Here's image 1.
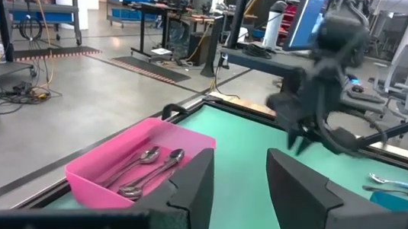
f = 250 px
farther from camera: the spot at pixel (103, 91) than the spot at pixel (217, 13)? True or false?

false

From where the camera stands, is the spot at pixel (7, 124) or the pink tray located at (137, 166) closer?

the pink tray located at (137, 166)

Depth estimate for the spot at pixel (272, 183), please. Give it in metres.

0.09 m

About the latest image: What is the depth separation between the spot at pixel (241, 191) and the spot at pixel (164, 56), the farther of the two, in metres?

4.39 m

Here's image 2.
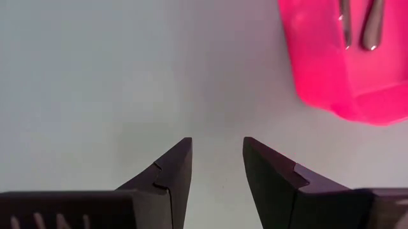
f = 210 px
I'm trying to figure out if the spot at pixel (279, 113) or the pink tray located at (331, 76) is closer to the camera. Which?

the pink tray located at (331, 76)

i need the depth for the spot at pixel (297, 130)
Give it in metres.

0.19 m

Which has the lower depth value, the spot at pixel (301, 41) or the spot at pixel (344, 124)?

the spot at pixel (301, 41)

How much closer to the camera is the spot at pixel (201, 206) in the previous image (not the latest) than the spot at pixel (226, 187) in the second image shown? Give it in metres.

0.11 m

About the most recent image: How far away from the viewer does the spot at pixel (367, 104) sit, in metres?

0.16 m

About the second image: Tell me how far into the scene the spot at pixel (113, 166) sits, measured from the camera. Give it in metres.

0.17 m

